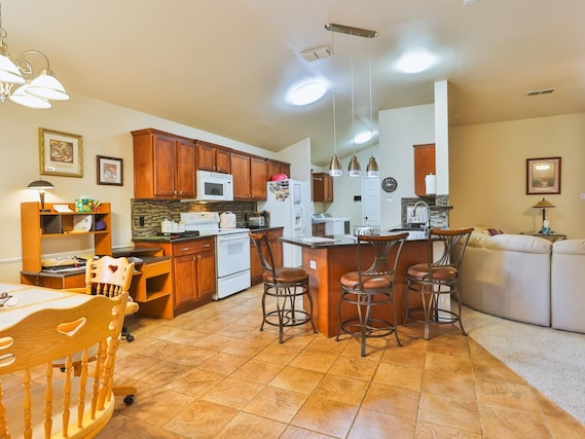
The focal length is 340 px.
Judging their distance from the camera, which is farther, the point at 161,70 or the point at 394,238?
the point at 161,70

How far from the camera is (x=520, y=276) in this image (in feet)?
11.6

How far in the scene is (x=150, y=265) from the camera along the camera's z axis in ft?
12.0

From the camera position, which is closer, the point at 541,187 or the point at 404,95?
the point at 404,95

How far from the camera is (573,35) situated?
3504 mm

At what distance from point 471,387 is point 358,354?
0.86 metres

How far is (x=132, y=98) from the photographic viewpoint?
3889 millimetres

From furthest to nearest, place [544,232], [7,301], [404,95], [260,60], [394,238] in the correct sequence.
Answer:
[544,232], [404,95], [260,60], [394,238], [7,301]

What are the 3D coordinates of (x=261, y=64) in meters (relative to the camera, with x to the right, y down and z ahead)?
(-0.36, -1.81, 4.00)

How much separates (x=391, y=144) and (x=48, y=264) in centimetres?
490

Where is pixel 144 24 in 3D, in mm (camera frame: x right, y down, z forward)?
(-1264, -1667, 2916)

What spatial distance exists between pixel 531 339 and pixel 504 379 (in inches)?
38.7

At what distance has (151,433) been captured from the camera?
1.91 metres

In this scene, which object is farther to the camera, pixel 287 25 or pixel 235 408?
pixel 287 25

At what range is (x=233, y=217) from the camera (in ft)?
18.1

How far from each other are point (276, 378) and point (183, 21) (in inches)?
120

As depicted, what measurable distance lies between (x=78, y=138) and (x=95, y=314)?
9.79 ft

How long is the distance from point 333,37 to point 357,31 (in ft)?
0.94

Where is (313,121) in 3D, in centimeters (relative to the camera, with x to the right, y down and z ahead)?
(37, -176, 620)

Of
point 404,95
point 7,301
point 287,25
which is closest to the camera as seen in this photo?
point 7,301

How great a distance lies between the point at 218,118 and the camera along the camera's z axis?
5.00 meters

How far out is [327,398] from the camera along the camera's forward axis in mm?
2223

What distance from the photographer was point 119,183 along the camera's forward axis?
3.96m
